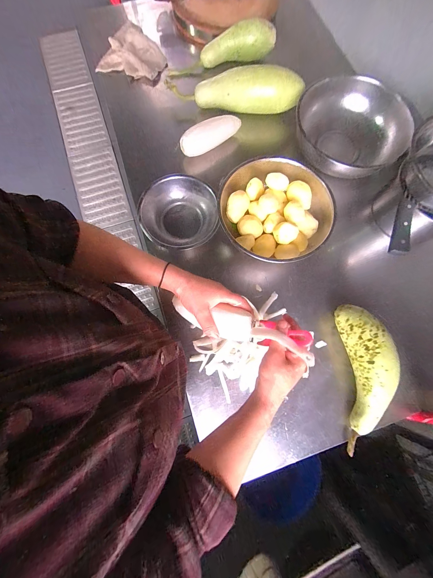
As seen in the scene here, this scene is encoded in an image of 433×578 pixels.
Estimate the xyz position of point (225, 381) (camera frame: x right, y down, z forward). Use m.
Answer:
(0.018, 0.193, 0.491)

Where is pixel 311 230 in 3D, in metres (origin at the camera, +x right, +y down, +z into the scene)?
(0.218, -0.135, 0.536)

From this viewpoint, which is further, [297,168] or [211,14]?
[211,14]

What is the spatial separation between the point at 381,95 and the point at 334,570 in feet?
3.965

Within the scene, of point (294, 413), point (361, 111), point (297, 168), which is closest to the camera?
point (294, 413)

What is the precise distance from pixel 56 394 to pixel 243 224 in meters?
0.462

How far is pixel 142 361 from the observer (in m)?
0.244

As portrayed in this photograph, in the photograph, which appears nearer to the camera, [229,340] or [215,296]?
[215,296]

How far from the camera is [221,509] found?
0.266m

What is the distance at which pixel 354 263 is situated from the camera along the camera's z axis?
0.717 metres

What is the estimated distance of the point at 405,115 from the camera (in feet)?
1.826

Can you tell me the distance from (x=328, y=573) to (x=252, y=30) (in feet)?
4.846

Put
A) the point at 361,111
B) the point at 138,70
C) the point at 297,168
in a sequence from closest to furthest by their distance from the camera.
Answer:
1. the point at 297,168
2. the point at 361,111
3. the point at 138,70

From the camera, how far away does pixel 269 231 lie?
0.540 m

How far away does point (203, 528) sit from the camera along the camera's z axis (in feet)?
0.828

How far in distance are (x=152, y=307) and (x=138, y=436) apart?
0.277 m

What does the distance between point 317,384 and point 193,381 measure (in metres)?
0.265

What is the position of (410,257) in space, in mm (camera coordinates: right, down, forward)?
(526, -85, 635)

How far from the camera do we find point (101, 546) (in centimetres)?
16.0

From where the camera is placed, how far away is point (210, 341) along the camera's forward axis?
0.505 meters

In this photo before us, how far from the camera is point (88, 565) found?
0.494 ft

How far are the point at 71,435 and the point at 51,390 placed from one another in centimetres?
3.5
